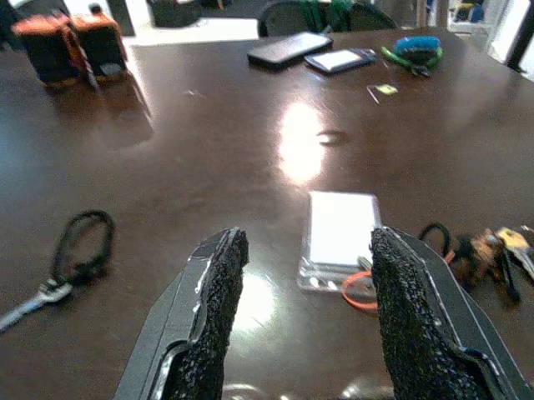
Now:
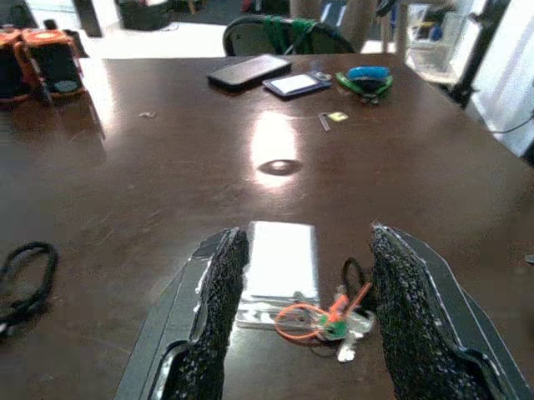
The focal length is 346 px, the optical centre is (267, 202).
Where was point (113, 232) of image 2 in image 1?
[165, 201]
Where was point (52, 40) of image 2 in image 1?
[99, 24]
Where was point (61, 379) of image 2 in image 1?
[126, 338]
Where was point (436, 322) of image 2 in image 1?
on the gripper
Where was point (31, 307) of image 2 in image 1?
[92, 270]
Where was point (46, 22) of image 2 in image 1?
[91, 7]
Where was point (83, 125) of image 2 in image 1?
[129, 105]
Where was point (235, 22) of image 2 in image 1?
[271, 6]
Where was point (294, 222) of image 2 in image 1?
[351, 191]
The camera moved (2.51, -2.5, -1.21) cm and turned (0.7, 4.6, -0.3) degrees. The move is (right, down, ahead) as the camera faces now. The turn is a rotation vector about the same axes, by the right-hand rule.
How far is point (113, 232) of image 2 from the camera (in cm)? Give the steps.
In image 1: (165, 201)
Lens distortion: small
With the camera's turn undone = (165, 201) rotated by (-0.7, -4.6, 0.3) degrees = (134, 205)
Disparity in y = 205 - 232 = -27 px
Pixels from centre = 205 - 202 = 3 px
Depth = (focal length * move down - pixels from centre * move ahead) / disparity = (346 * (-2.5) - 3 * (-1.21)) / (-27) = (-865 - (-3.63)) / (-27) = -861.37 / (-27) = 31.9 cm
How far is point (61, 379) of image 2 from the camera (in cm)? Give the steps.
In image 1: (126, 338)
Lens distortion: small
With the camera's turn undone = (126, 338) rotated by (-0.7, -4.6, 0.3) degrees = (91, 347)
Disparity in y = 347 - 379 = -32 px
Pixels from centre = 347 - 202 = 145 px
Depth = (focal length * move down - pixels from centre * move ahead) / disparity = (346 * (-2.5) - 145 * (-1.21)) / (-32) = (-865 - (-175.45)) / (-32) = -689.55 / (-32) = 21.5 cm
